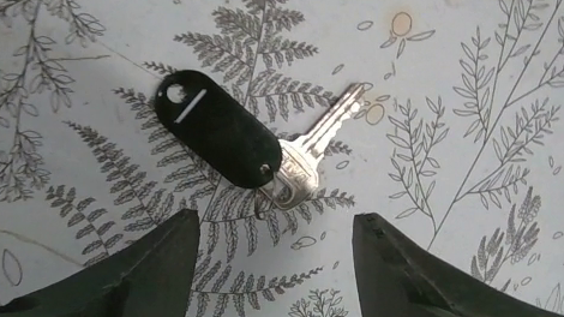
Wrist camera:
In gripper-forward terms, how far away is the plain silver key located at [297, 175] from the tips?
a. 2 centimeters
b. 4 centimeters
a. 2 centimeters

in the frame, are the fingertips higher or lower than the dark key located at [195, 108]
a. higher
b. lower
b. lower

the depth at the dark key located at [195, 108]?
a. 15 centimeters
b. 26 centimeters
a. 15 centimeters

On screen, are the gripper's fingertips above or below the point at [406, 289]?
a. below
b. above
b. above

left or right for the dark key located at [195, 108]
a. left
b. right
a. left

